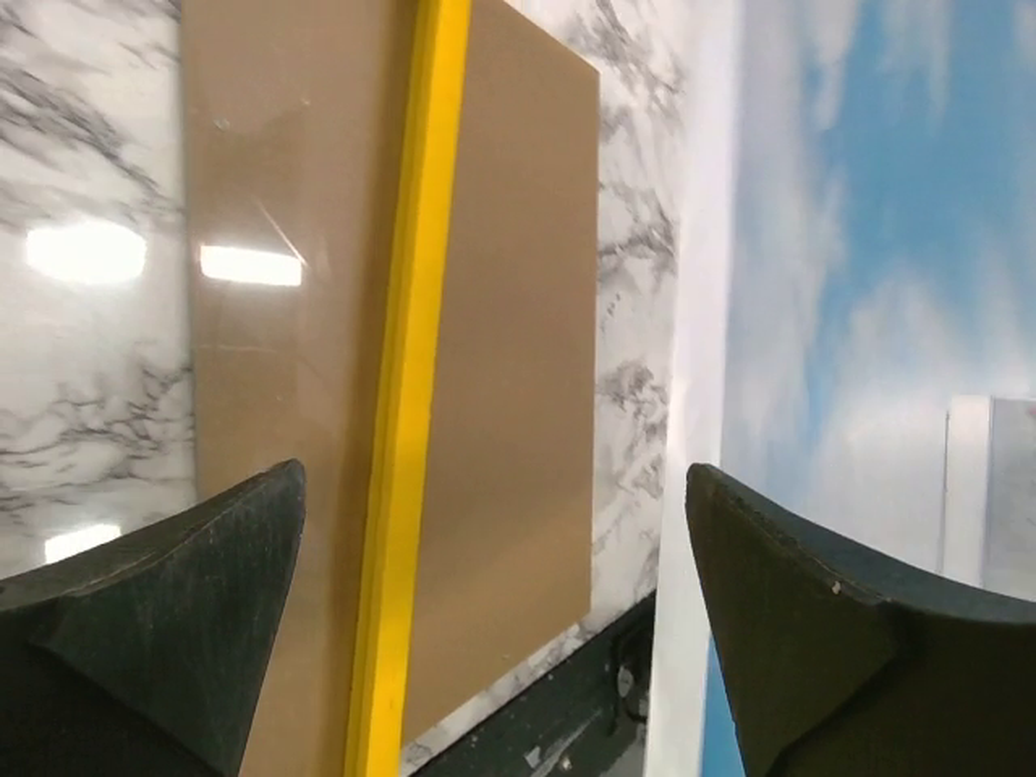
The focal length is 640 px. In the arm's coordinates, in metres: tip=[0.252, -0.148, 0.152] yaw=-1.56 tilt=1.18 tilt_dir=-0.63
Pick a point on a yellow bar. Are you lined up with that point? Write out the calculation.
Yellow bar: at (441, 36)
Spot straight below the gripper: (184, 440)
Error right in the image ≈ 0.104 m
Error up in the image ≈ 0.180 m
Image right, in the arm's axes = (cos(yaw), sin(yaw)) = (cos(-1.56), sin(-1.56)) = (0.011, -1.000)
Image up, in the arm's axes = (-sin(yaw), cos(yaw)) = (1.000, 0.011)
Move = error right · image right + error up · image up = 0.104 · (0.011, -1.000) + 0.180 · (1.000, 0.011) = (0.181, -0.102) m
Target = tip + move = (0.252, -0.148) + (0.181, -0.102) = (0.433, -0.250) m
Distance to move = √(0.181² + (-0.102)²) = 0.208 m
Lined up (within 0.02 m)? 0.208 ≥ 0.02, so no
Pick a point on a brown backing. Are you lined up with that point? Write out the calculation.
Brown backing: at (505, 525)
Spot straight below the gripper: (184, 440)
Error right in the image ≈ 0.198 m
Error up in the image ≈ -0.069 m
Image right, in the arm's axes = (cos(yaw), sin(yaw)) = (cos(-1.56), sin(-1.56)) = (0.011, -1.000)
Image up, in the arm's axes = (-sin(yaw), cos(yaw)) = (1.000, 0.011)
Move = error right · image right + error up · image up = 0.198 · (0.011, -1.000) + (-0.069) · (1.000, 0.011) = (-0.067, -0.199) m
Target = tip + move = (0.252, -0.148) + (-0.067, -0.199) = (0.185, -0.347) m
Distance to move = √((-0.067)² + (-0.199)²) = 0.210 m
Lined up (within 0.02 m)? 0.210 ≥ 0.02, so no
